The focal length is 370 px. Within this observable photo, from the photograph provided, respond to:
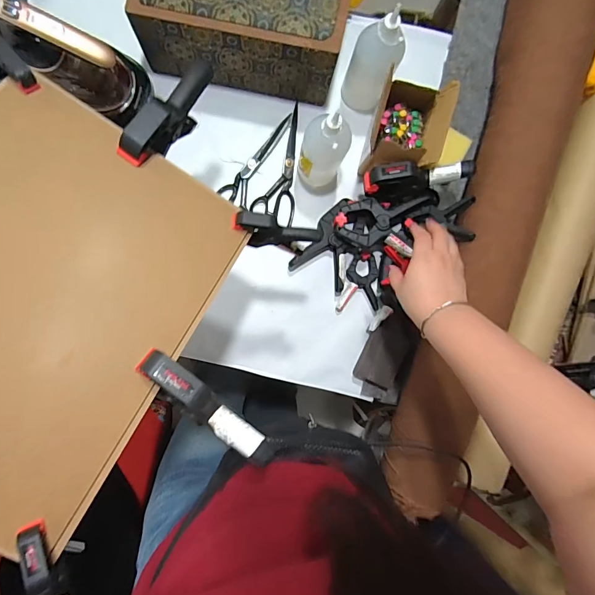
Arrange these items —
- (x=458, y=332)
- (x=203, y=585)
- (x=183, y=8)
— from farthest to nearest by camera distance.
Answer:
(x=183, y=8), (x=458, y=332), (x=203, y=585)

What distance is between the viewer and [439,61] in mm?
762

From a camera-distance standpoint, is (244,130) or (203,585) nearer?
(203,585)

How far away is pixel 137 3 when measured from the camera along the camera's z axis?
1.841ft

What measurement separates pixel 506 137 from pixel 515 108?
0.160 ft

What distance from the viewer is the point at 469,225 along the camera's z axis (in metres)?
0.673

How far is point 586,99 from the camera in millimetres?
729

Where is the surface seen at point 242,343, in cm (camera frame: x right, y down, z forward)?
(-11.0, 9.1, 70.9)

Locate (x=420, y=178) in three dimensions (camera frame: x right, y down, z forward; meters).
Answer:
(0.197, -0.192, 0.656)

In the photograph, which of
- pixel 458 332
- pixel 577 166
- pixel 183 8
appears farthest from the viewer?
pixel 577 166

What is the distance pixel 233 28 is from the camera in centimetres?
58.0

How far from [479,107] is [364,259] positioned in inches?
13.68

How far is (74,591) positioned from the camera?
2.851ft

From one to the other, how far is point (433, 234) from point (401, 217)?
0.536ft

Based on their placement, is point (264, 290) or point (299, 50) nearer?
point (299, 50)

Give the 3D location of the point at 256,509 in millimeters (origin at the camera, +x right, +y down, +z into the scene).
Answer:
(-43, 219, 367)

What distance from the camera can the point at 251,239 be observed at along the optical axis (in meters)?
0.464

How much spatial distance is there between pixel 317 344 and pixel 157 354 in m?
0.418

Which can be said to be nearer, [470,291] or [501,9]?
[470,291]

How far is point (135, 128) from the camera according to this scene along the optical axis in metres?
0.405

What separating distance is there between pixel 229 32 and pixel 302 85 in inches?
6.03

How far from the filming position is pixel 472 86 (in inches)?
29.80

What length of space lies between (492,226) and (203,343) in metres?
0.530
